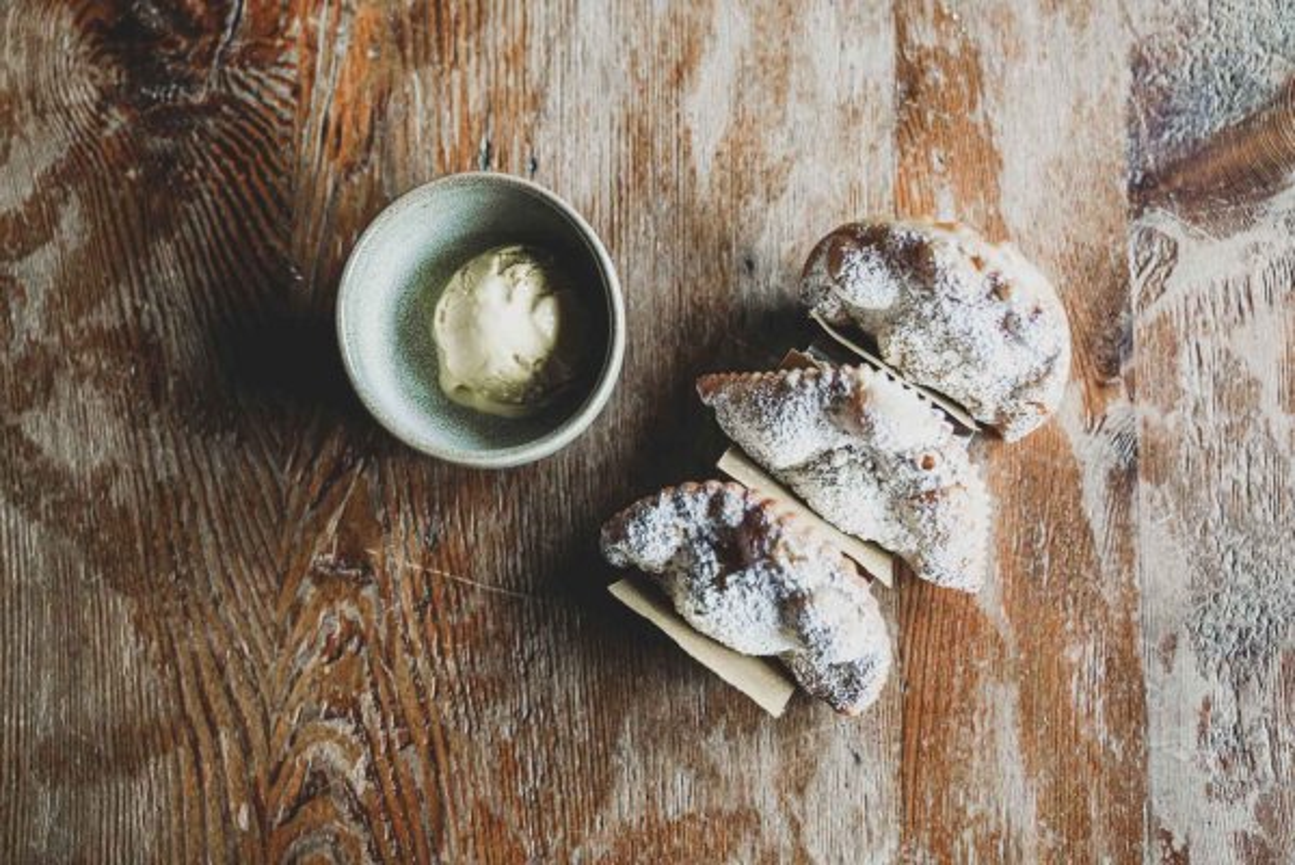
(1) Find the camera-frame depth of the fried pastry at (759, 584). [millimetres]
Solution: 696 millimetres
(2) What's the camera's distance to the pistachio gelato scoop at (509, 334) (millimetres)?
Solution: 708 millimetres
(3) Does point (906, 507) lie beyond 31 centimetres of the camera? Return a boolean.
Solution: true
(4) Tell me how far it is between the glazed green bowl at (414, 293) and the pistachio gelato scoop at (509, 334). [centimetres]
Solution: 4.5 centimetres
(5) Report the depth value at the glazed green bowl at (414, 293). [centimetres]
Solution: 72.5 centimetres
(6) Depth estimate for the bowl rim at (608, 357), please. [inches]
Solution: 27.1 inches
